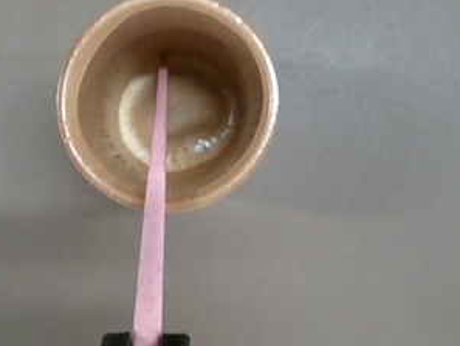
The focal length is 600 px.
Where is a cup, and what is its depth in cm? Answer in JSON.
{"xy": [220, 117], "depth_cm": 33.5}
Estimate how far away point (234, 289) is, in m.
0.345
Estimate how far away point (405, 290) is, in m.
0.343
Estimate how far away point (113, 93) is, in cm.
32.1
